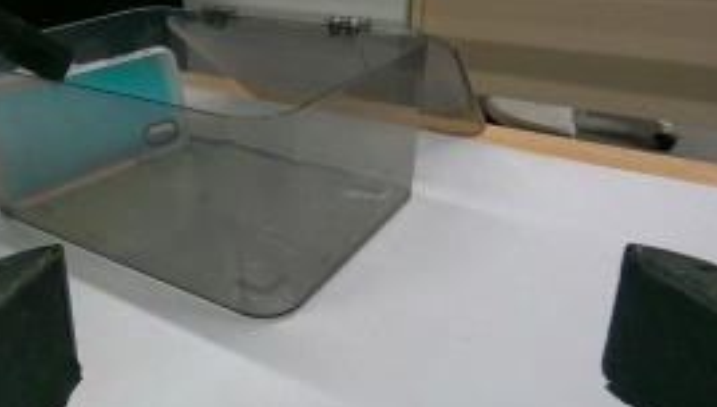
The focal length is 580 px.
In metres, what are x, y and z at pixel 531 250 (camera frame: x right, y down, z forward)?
(0.092, 0.026, 0.327)

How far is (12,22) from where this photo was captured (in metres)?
0.290

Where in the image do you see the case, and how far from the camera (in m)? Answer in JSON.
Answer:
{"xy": [70, 127], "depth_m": 0.265}

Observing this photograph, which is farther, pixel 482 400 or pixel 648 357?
pixel 482 400

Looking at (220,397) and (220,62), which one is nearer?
(220,397)

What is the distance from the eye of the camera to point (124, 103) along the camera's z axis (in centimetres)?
24.1

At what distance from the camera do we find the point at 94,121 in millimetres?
255

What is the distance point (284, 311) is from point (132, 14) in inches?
10.73

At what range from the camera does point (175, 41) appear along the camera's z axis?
43.0 centimetres

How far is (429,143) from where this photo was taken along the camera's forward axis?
0.457m

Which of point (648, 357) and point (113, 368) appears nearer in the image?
point (648, 357)

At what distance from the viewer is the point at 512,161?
43.1 cm

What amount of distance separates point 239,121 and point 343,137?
6.1 cm

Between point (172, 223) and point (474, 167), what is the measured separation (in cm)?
23.2

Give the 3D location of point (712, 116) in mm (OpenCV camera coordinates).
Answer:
(734, -179, 1320)

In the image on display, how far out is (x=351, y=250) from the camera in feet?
1.018

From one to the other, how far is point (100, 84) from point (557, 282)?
301 mm

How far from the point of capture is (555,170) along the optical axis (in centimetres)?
42.0
